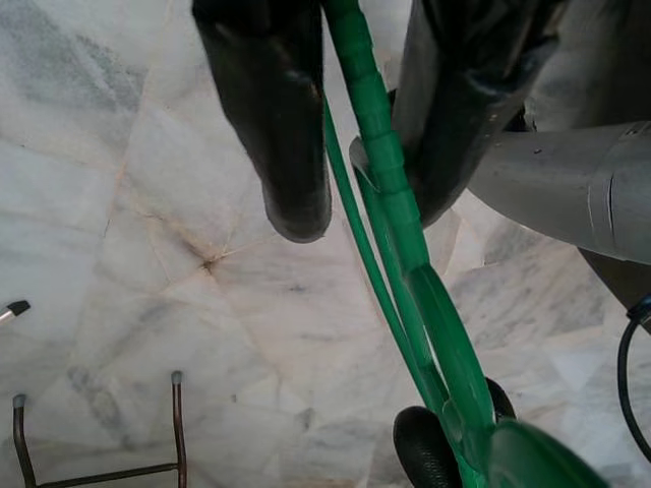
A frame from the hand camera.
the bar at [397, 203] depth from viewpoint: 7.4 cm
depth margin pixel [551, 338] over pixel [91, 94]: 47.9 cm
pixel [244, 381] z-depth: 110.0 cm
pixel [565, 230] z-depth: 30.1 cm
3D distance between the bar at [397, 203] and pixel [509, 100]: 2.4 cm
nearest pick (pixel [549, 159], pixel [313, 374]): pixel [549, 159]
